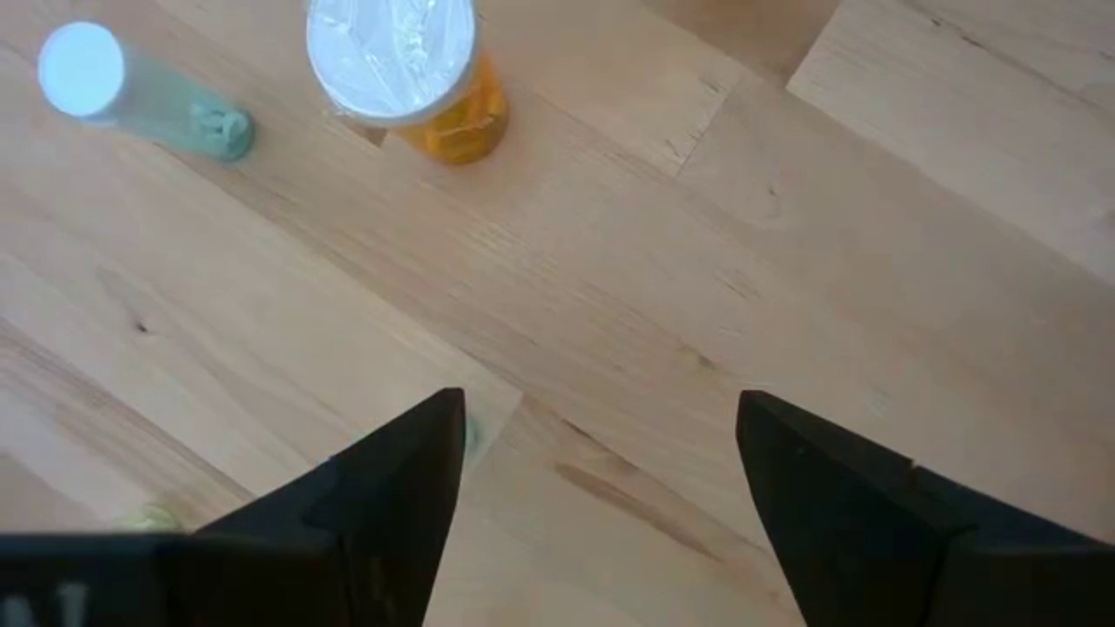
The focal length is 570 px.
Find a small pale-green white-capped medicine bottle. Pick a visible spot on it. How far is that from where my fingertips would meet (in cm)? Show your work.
Where the fingertips would meet: at (609, 410), depth ≈ 10.9 cm
Small pale-green white-capped medicine bottle: at (110, 86), depth ≈ 15.7 cm
Forward = object depth - fingertip depth = 15.7 - 10.9 = 4.8 cm
Right of the fingertips ≈ -13.5 cm
Down from the fingertips ≈ -8.3 cm
Total distance = sqrt(forward^2 + right^2 + down^2) = sqrt(4.8^2 + (-13.5)^2 + (-8.3)^2) = 16.6 cm
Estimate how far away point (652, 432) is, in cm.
20.6
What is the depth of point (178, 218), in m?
0.222
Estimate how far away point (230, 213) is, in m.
0.220
